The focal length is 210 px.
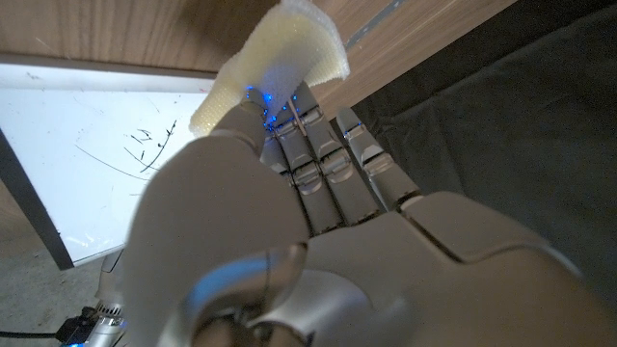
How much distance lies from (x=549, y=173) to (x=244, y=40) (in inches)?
21.45

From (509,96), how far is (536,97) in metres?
0.037

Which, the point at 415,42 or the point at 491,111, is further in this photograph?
the point at 491,111

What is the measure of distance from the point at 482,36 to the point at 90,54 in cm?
57.6

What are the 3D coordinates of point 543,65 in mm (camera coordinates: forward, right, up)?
(376, 419, 184)

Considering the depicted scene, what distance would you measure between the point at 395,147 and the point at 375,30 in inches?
12.04

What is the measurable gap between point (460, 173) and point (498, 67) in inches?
7.66

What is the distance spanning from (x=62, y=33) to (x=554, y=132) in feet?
2.098

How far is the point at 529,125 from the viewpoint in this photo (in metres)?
0.396

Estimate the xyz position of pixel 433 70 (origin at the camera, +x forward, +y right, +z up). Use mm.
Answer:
(457, 276, 212)

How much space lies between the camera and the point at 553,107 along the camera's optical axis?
14.82 inches

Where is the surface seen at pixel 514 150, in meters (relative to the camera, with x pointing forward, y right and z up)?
(0.412, 0.404, 0.050)

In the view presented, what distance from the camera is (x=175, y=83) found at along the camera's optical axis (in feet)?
0.643

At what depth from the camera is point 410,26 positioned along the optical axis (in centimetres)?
29.6

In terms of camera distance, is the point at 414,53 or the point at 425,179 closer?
the point at 414,53

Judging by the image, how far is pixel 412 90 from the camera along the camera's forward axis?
48.4 centimetres

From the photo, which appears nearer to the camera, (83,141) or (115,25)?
(115,25)

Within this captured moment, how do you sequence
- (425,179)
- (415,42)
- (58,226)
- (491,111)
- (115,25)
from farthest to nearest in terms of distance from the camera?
(425,179), (491,111), (415,42), (58,226), (115,25)

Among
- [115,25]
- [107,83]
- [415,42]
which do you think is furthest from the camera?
[415,42]

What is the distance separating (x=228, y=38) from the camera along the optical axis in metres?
0.183

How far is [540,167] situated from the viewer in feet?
1.291

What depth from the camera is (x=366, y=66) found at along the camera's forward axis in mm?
361

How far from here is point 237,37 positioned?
0.186 metres
